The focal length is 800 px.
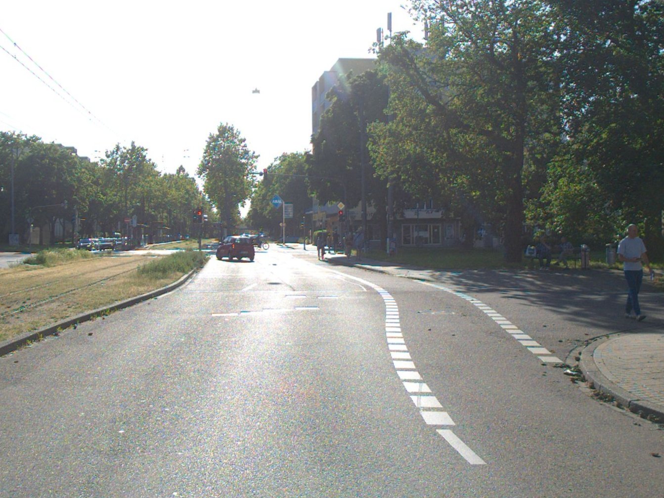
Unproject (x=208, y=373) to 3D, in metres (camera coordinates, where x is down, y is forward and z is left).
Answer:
(1.34, 9.01, 1.40)

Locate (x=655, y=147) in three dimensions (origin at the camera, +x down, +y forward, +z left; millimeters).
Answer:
(-3896, 32719, -12930)

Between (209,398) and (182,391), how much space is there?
47 centimetres

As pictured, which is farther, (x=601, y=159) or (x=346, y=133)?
(x=346, y=133)

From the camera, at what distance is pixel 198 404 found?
7.46 m

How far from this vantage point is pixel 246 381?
849 centimetres

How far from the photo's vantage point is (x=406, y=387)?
8.56 meters

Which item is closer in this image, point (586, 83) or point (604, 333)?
point (604, 333)

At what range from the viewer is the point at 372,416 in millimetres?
7097

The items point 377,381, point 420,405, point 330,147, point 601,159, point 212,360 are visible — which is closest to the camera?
point 420,405

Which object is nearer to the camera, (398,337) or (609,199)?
(398,337)

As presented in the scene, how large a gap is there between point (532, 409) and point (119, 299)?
11925 millimetres

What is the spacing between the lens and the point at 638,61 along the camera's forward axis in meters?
32.3

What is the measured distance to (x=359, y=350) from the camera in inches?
434

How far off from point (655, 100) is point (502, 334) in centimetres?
2367

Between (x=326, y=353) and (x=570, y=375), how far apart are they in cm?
311

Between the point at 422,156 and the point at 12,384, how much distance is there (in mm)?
31341

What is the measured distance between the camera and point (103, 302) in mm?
16777

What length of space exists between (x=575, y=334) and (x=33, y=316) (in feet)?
31.3

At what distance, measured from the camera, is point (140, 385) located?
8.21 meters

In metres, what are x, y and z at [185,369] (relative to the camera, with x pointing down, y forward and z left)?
(1.35, 9.30, 1.72)

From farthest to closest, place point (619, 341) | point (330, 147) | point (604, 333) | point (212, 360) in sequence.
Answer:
point (330, 147) → point (604, 333) → point (619, 341) → point (212, 360)

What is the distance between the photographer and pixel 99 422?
6.60 metres
